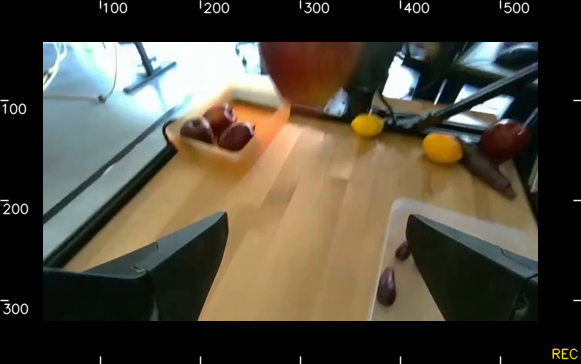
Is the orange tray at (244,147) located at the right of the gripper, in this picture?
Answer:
Nope
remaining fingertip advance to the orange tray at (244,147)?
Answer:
36.8 centimeters
